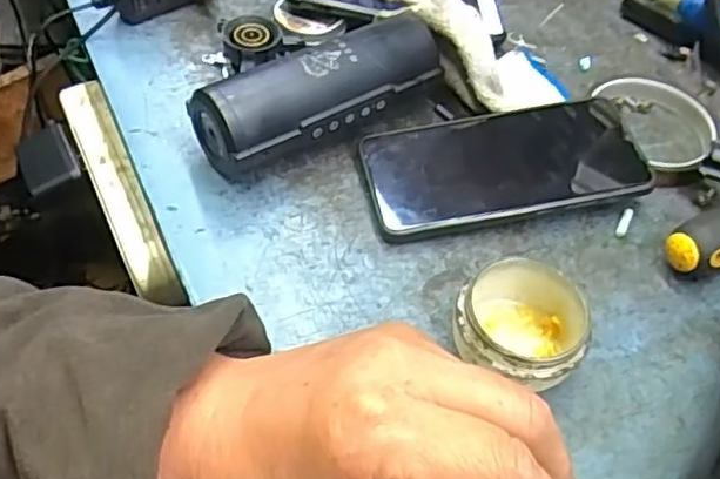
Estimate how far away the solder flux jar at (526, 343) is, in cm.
34.7
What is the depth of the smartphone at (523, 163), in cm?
42.2
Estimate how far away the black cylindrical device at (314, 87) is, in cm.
42.4
